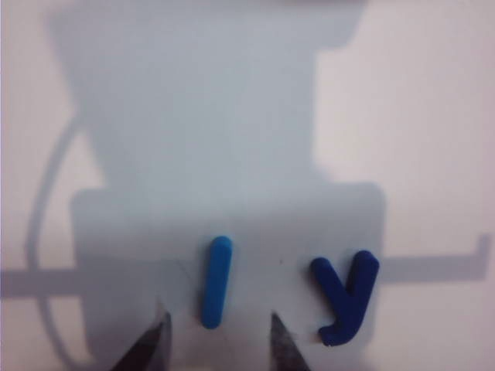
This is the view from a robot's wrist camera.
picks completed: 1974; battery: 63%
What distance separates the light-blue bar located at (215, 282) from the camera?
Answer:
about 4.8in
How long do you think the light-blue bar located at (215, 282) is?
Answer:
about 1.3in
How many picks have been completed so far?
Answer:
So far, 1974 picks have been completed.
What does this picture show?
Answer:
A few blue rod-like pieces lie on a pale surface crossed by shadows, with the dark tips of a gripper at the bottom edge.
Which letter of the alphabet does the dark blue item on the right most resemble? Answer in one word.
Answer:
Y
